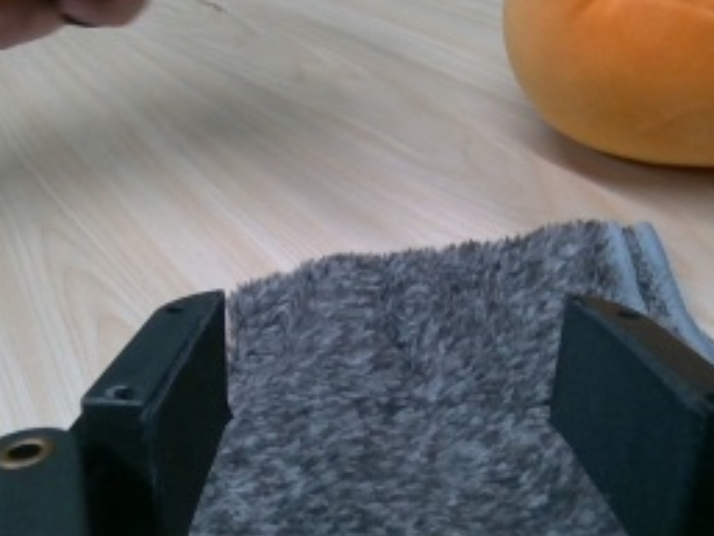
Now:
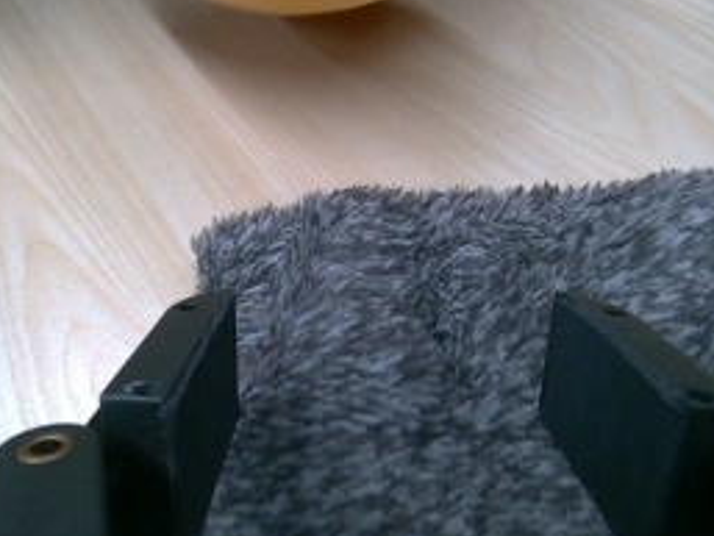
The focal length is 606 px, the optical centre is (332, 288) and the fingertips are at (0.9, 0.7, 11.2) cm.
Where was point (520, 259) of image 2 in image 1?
[452, 289]
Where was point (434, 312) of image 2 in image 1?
[396, 330]
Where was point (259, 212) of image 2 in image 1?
[270, 277]
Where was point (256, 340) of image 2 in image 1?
[274, 357]
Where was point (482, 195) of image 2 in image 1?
[426, 252]
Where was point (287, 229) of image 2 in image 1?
[290, 287]
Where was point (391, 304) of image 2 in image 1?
[364, 324]
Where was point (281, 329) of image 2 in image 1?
[290, 344]
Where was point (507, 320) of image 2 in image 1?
[445, 329]
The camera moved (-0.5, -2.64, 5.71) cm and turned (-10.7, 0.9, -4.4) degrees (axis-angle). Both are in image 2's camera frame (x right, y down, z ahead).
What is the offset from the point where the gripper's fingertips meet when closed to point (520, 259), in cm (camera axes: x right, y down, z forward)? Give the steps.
Same point in image 1: (452, 289)
Lens distortion: small
Corrected for the turn = (452, 289) rotated by (10.7, -0.9, 4.4) degrees = (448, 184)
Shift in y = 184 - 259 = -75 px
Pixels from centre = 184 - 288 = -104 px
Depth = (focal length * move down - pixels from centre * move ahead) / shift = (606 * (-2.64) - (-104) * 5.71) / (-75) = (-1599.84 - (-593.84)) / (-75) = -1006 / (-75) = 13.4 cm
Right of the camera = (x - centre x) * depth / focal length = (520 - 332) * 13.4 / 606 = 4.2 cm
Down from the camera = (y - centre y) * depth / focal length = (259 - 288) * 13.4 / 606 = -0.6 cm
From the fingertips = (right, down, depth) - fingertips = (4.2, -0.6, 13.4) - (0.9, 0.7, 11.2) = (3.3, -1.3, 2.2) cm
Would the fingertips close on that exact spot? no
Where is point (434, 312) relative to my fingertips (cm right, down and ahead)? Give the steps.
Same point in image 1: (396, 330)
Lens distortion: small
Corrected for the turn = (396, 330) rotated by (10.7, -0.9, 4.4) degrees = (388, 221)
Shift in y = 221 - 312 = -91 px
Pixels from centre = 221 - 288 = -67 px
Depth = (focal length * move down - pixels from centre * move ahead) / shift = (606 * (-2.64) - (-67) * 5.71) / (-91) = (-1599.84 - (-382.57)) / (-91) = -1217.27 / (-91) = 13.4 cm
Right of the camera = (x - centre x) * depth / focal length = (434 - 332) * 13.4 / 606 = 2.3 cm
Down from the camera = (y - centre y) * depth / focal length = (312 - 288) * 13.4 / 606 = 0.5 cm
From the fingertips = (right, down, depth) - fingertips = (2.3, 0.5, 13.4) - (0.9, 0.7, 11.2) = (1.4, -0.2, 2.2) cm
Would the fingertips close on that exact spot? no
